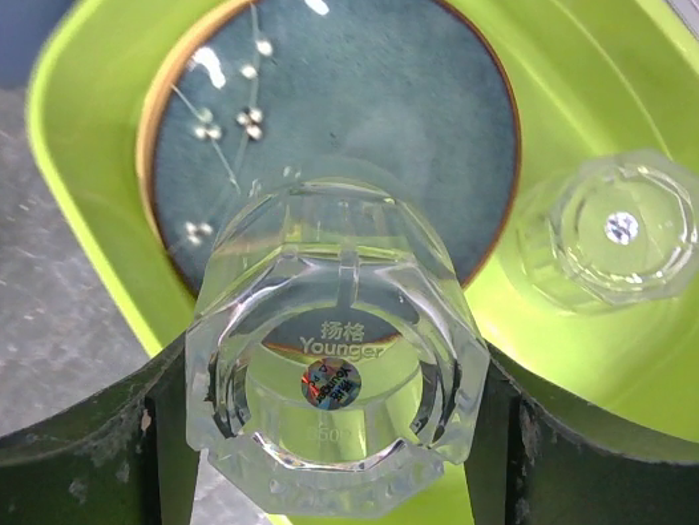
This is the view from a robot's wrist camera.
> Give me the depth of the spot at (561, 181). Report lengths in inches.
~9.0 in
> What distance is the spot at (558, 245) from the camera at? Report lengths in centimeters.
~22.5 cm
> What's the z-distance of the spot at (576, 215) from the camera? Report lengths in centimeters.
~22.2 cm
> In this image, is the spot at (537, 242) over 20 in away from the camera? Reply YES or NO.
NO
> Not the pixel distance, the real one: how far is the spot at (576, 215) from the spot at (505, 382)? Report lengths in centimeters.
~14.2 cm
